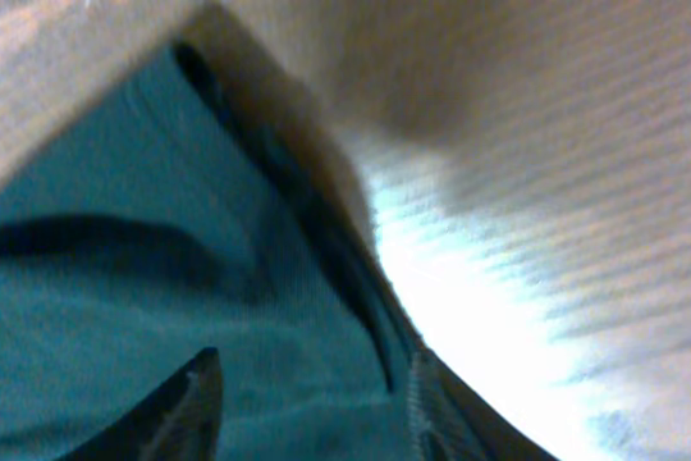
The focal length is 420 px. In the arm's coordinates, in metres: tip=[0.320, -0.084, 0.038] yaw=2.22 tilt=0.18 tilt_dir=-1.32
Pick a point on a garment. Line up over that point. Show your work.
Garment: at (140, 258)
Where the gripper would land: (340, 290)
Error right in the image ≈ -0.071 m
Error up in the image ≈ 0.005 m
Image right, in the arm's axes = (cos(yaw), sin(yaw)) = (cos(2.22), sin(2.22)) = (-0.605, 0.797)
Image up, in the arm's axes = (-sin(yaw), cos(yaw)) = (-0.797, -0.605)
Move = error right × image right + error up × image up = -0.071 × (-0.605, 0.797) + 0.005 × (-0.797, -0.605) = (0.039, -0.060) m
New position = tip + move = (0.320, -0.084) + (0.039, -0.060) = (0.359, -0.144) m
Length of the move = √(0.039² + (-0.060)²) = 0.072 m
Already lined up (within 0.02 m)? 0.072 ≥ 0.02, so no
